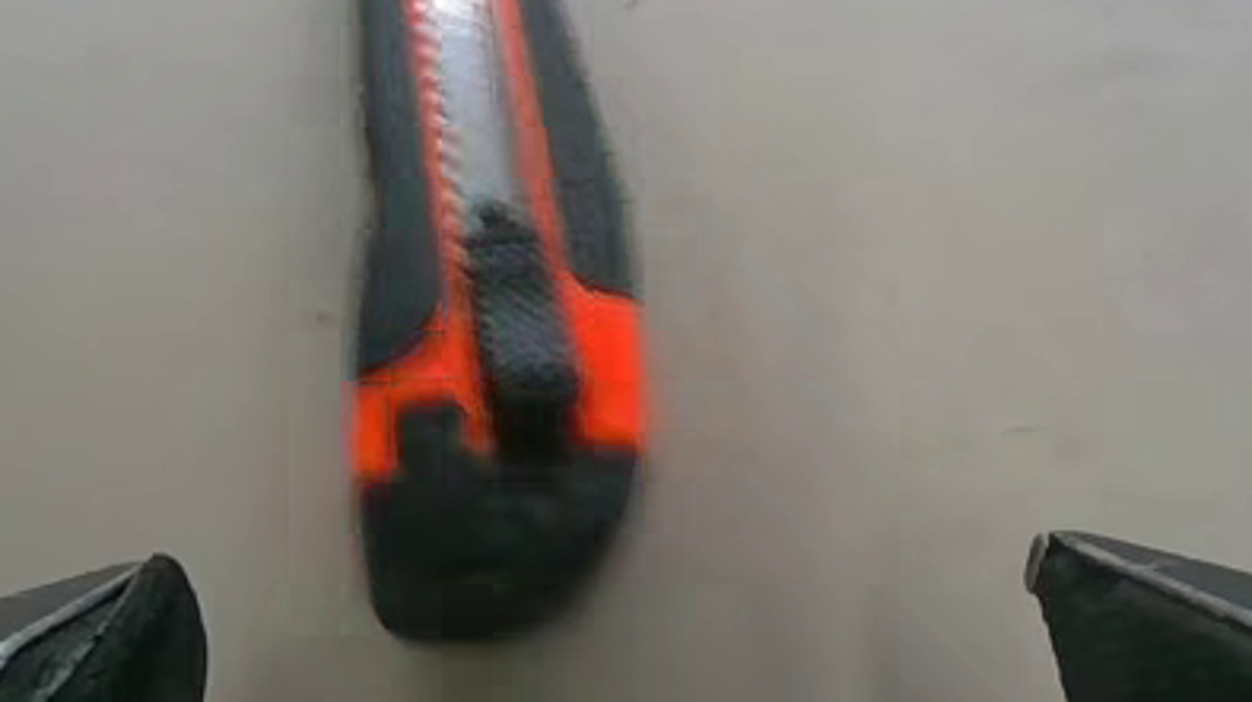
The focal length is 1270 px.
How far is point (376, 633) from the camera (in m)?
0.146
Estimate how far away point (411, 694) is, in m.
0.143
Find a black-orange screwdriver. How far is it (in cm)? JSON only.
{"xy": [497, 357], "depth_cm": 15.3}
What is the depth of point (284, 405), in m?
0.157
